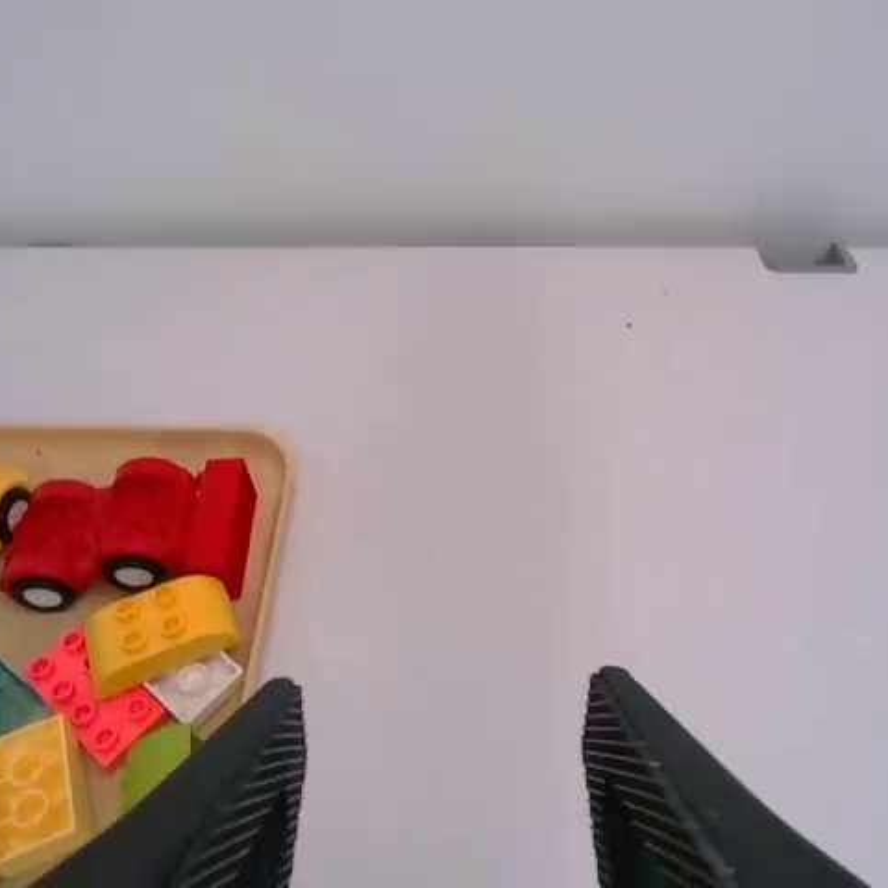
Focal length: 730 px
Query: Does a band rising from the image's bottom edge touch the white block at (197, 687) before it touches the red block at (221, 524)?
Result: yes
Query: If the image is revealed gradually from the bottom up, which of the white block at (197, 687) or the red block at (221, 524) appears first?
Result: the white block
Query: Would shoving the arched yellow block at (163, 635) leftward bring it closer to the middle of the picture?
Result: no
